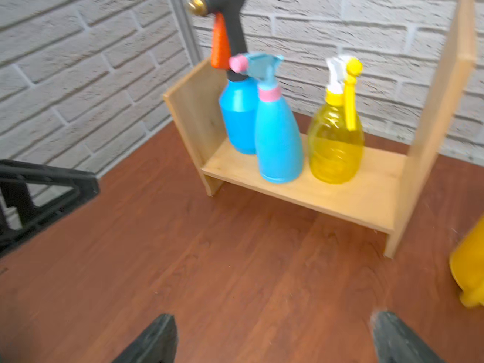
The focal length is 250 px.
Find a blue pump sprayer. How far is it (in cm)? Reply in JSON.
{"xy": [278, 141], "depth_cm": 37.6}
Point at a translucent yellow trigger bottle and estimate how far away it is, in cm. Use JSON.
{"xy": [335, 133], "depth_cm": 35.7}
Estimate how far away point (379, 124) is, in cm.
61.0
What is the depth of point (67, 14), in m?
0.522
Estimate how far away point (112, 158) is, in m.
0.701
